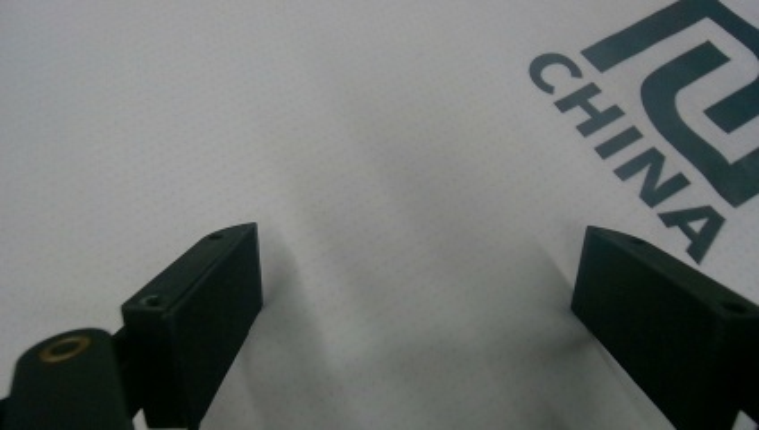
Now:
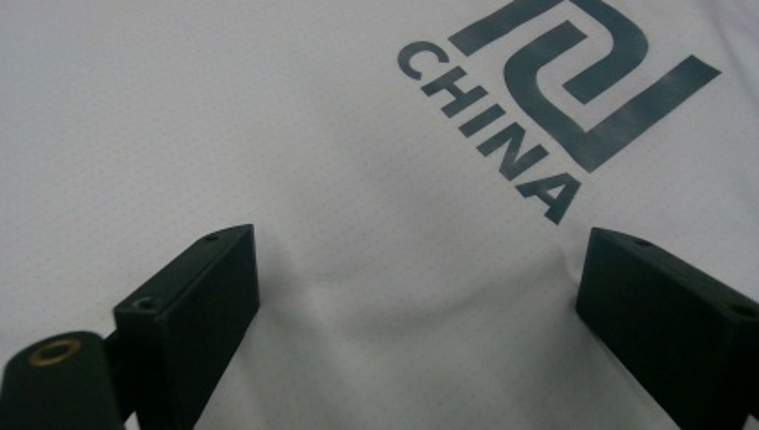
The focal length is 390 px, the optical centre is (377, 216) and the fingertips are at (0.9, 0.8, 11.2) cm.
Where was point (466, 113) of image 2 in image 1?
[602, 134]
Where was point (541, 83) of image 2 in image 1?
[681, 107]
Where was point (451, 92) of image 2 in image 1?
[586, 110]
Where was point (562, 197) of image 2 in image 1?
[705, 233]
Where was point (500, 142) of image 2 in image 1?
[638, 167]
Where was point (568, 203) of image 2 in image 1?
[711, 240]
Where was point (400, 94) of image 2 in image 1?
[532, 107]
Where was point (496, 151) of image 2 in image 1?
[635, 176]
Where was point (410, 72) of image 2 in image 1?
[542, 85]
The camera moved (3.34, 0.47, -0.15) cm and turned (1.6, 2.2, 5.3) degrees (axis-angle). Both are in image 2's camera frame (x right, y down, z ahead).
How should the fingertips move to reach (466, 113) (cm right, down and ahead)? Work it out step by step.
Match in image 1: (602, 134)
Lens distortion: small
Without the rotation = (602, 134) rotated by (-1.6, -2.2, -5.3) degrees = (573, 128)
Disparity in x = 573 - 466 = 107 px
Pixels from centre = 573 - 377 = 196 px
Depth = (focal length * move right - pixels from centre * move ahead) / disparity = (390 * 3.34 - 196 * (-0.15)) / 107 = (1302.6 - (-29.4)) / 107 = 1332 / 107 = 12.4 cm
Right of the camera = (x - centre x) * depth / focal length = (466 - 377) * 12.4 / 390 = 2.8 cm
Down from the camera = (y - centre y) * depth / focal length = (113 - 216) * 12.4 / 390 = -3.3 cm
Offset = (right, down, depth) - fingertips = (2.8, -3.3, 12.4) - (0.9, 0.8, 11.2) = (1.9, -4.1, 1.2) cm
Would the fingertips close on that exact spot? no
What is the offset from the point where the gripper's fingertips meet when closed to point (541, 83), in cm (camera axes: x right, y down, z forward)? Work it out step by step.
Match in image 1: (681, 107)
Lens distortion: small
Without the rotation = (681, 107) rotated by (-1.6, -2.2, -5.3) degrees = (645, 96)
Disparity in x = 645 - 541 = 104 px
Pixels from centre = 645 - 377 = 268 px
Depth = (focal length * move right - pixels from centre * move ahead) / disparity = (390 * 3.34 - 268 * (-0.15)) / 104 = (1302.6 - (-40.2)) / 104 = 1342.8 / 104 = 12.9 cm
Right of the camera = (x - centre x) * depth / focal length = (541 - 377) * 12.9 / 390 = 5.4 cm
Down from the camera = (y - centre y) * depth / focal length = (83 - 216) * 12.9 / 390 = -4.4 cm
Offset = (right, down, depth) - fingertips = (5.4, -4.4, 12.9) - (0.9, 0.8, 11.2) = (4.5, -5.2, 1.7) cm
Would the fingertips close on that exact spot? no
